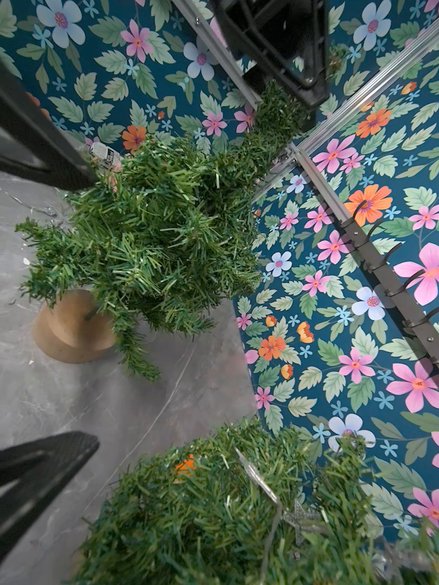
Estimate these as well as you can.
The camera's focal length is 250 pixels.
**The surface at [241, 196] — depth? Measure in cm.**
23.6 cm

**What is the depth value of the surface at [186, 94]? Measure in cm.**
73.7 cm

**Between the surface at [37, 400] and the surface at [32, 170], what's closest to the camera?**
the surface at [32, 170]

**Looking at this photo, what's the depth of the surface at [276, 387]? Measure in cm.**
62.9 cm

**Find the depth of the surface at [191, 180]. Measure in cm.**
20.7 cm

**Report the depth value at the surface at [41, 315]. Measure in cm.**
36.2 cm

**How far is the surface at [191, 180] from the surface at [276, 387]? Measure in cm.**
56.5 cm

